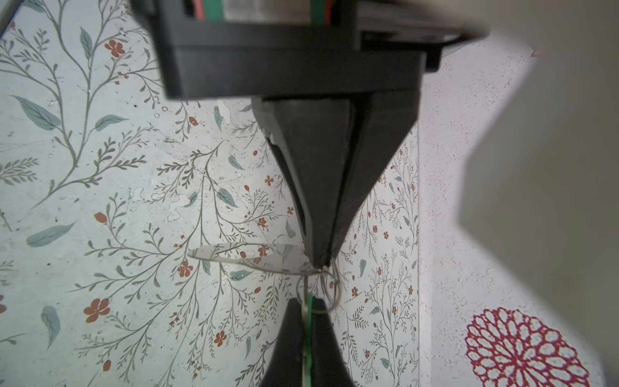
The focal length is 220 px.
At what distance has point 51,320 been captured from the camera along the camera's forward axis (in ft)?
0.59

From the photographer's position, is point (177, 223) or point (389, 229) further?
point (389, 229)

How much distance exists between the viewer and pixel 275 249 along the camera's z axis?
30.5 cm

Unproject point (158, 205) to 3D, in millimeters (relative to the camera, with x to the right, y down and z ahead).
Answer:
(-162, 18, 235)

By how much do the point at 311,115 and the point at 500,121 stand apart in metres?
0.67

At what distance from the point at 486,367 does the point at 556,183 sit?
372 millimetres

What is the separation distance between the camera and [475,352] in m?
0.46

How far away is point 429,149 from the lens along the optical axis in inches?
25.04

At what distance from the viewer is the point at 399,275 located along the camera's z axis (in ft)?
1.60

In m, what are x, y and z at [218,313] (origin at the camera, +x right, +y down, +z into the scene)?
(-0.106, 0.140, 0.257)

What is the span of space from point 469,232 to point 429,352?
0.942ft

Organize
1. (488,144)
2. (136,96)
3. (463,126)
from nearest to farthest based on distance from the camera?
(136,96) → (488,144) → (463,126)

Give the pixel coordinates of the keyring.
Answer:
[205,253]

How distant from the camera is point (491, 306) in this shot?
1.492 ft

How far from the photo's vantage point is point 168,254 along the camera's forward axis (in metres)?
0.23

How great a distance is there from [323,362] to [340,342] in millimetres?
363

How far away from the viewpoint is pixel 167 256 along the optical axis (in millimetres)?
234

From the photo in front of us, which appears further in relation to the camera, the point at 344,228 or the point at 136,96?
the point at 136,96
